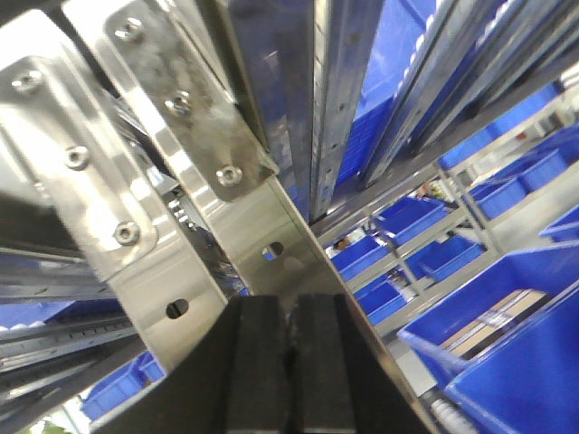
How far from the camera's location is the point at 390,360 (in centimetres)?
26.1

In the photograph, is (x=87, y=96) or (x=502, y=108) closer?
(x=87, y=96)

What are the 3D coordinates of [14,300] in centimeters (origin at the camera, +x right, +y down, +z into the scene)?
(-19.3, 7.7, 33.0)

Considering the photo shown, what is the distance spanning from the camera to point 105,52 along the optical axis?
0.849 feet

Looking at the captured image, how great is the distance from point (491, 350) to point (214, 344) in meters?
0.694

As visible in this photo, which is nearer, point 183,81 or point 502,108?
point 183,81

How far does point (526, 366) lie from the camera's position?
0.651m

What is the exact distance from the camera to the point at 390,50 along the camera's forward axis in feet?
1.995

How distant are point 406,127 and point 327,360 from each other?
1.952 ft

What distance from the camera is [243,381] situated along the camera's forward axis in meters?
0.083

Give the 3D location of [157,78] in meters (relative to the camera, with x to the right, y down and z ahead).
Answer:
(-0.070, -0.069, 0.260)

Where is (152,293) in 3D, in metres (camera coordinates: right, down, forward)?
(-0.068, 0.052, 0.240)

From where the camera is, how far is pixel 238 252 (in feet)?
0.822

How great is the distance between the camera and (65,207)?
0.249 meters

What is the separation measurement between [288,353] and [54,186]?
205 millimetres

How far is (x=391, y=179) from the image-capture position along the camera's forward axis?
1051 mm

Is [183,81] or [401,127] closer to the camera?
[183,81]

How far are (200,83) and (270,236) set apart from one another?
0.098 meters

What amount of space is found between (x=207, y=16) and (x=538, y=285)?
3.537 feet

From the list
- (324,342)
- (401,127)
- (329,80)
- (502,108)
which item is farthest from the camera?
(502,108)

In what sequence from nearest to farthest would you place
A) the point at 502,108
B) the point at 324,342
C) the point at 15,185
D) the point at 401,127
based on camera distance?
the point at 324,342
the point at 15,185
the point at 401,127
the point at 502,108

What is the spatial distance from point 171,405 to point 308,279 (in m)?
0.179

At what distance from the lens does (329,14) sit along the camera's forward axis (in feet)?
0.803
